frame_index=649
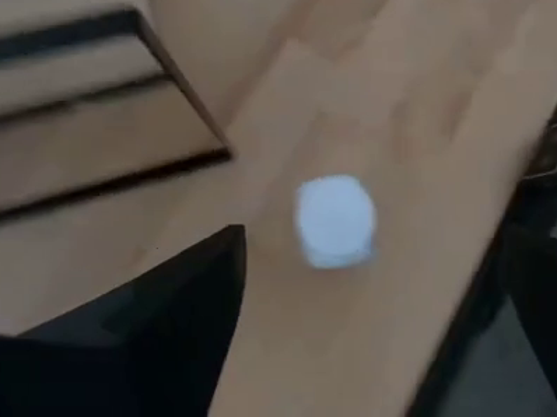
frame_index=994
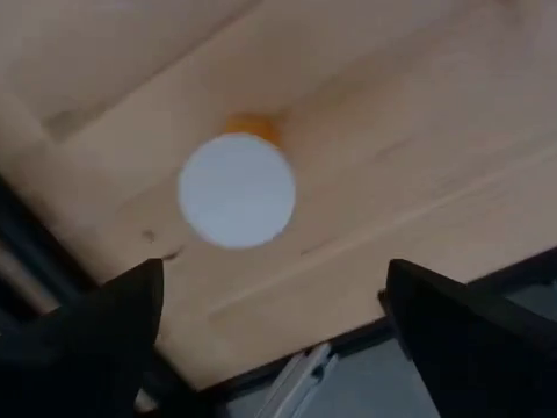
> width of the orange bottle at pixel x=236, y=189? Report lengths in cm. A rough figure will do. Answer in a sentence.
The orange bottle at pixel x=236, y=189 has a width of 4 centimetres.
